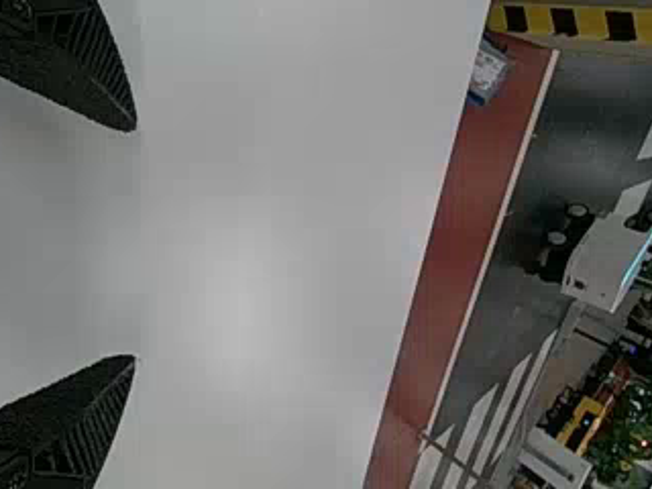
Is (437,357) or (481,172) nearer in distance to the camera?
(481,172)

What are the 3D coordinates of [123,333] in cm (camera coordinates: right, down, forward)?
(-11.1, 4.9, 23.8)

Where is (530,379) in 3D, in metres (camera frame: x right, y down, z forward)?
(2.613, 1.732, 5.700)

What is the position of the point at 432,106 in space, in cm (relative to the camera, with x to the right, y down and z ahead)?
(8.7, -11.3, 36.3)

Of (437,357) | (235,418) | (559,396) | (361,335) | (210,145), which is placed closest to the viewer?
(210,145)

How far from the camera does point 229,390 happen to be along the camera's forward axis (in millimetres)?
322

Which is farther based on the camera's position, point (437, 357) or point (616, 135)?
point (616, 135)

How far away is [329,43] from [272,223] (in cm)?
11.5

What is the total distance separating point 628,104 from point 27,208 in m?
5.116

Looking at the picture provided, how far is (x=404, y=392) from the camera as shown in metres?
2.837

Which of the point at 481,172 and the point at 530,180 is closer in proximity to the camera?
the point at 481,172

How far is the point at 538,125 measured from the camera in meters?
2.763

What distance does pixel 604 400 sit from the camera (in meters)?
8.932

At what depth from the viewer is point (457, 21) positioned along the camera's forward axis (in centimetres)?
34.2

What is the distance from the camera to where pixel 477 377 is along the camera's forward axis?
3.932 m

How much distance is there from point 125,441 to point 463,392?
3.874 meters

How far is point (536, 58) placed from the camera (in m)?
2.380

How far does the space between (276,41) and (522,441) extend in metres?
7.620

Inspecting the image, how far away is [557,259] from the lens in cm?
387.8

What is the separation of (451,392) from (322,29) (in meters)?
3.630

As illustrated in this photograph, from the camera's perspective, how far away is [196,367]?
28.9 centimetres

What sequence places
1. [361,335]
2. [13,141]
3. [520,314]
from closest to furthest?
[13,141], [361,335], [520,314]

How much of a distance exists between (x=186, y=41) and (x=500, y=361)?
15.020ft
